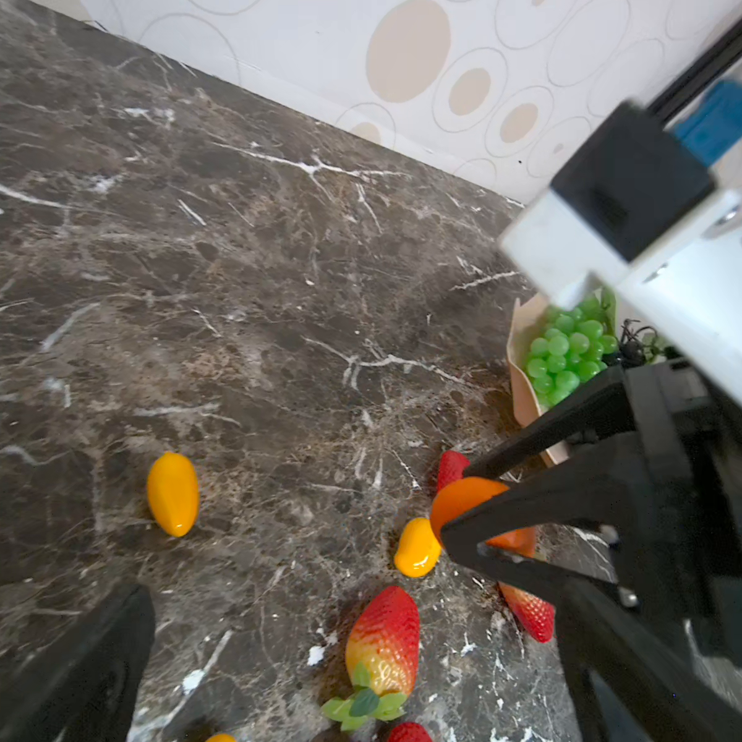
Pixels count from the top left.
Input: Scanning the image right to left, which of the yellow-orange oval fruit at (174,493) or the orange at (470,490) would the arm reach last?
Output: the yellow-orange oval fruit
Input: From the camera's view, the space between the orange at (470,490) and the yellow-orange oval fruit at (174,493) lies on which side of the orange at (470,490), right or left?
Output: left
